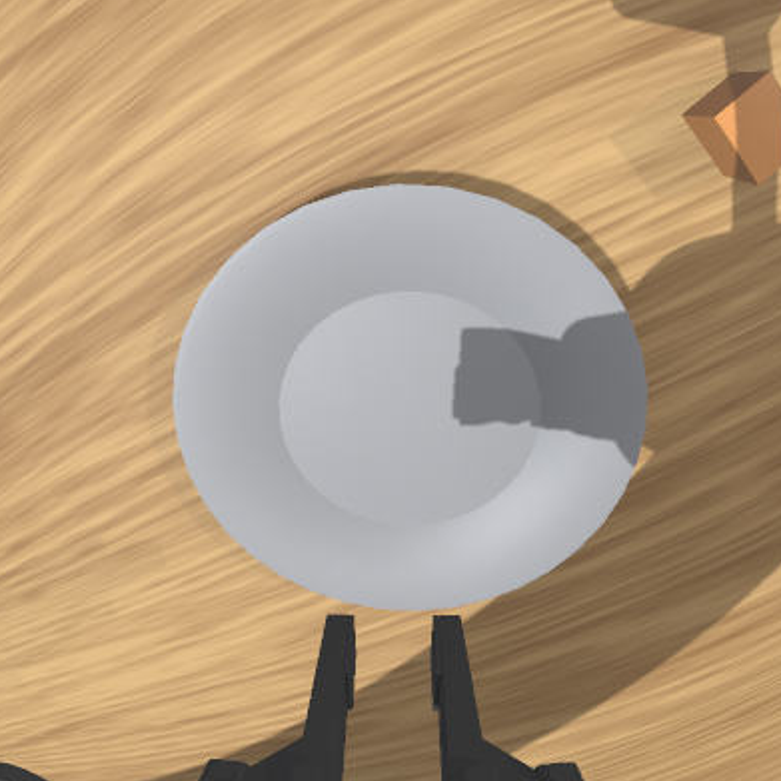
how far in front of the tool tip is the plate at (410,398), along the approach
(in m) Round it. 0.10 m.
Does the end effector need a leftward or rightward shift to align with the block? Right.
Question for the scene: gripper goes 0.05 m ahead in its facing direction — is the block still beyond it? (Y/N) Y.
Distance from the jaw tips to the surface at (606,78) along the approach axis in m? Round it. 0.10 m.
Based on this wrist cam shot, is the surface at (734,492) left of where the TCP is now? (Y/N) N.
Does the extended centerline of the gripper come within 0.03 m of the plate? (Y/N) Y.
Do you need to move left to be aligned with the surface at (606,78)? (Y/N) N.
